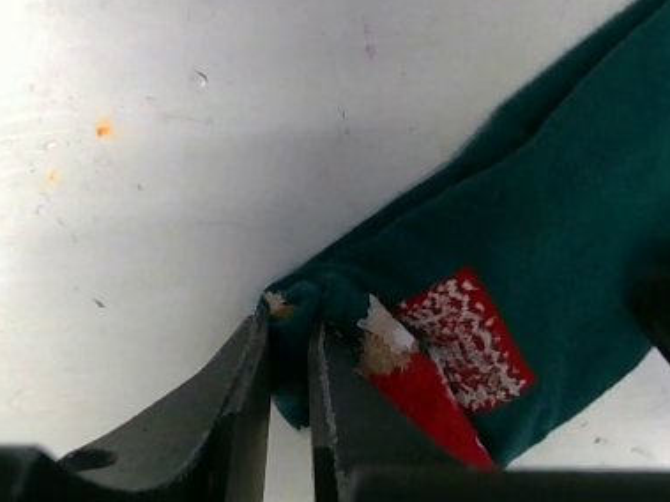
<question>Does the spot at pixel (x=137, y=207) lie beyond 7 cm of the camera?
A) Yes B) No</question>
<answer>A)</answer>
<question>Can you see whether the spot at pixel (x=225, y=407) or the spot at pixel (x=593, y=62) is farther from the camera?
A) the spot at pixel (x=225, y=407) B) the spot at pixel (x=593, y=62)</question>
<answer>B)</answer>
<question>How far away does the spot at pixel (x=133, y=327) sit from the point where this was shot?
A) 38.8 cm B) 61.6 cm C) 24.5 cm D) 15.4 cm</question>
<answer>D)</answer>
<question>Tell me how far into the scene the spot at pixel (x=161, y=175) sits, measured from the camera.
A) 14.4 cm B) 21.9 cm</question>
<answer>A)</answer>
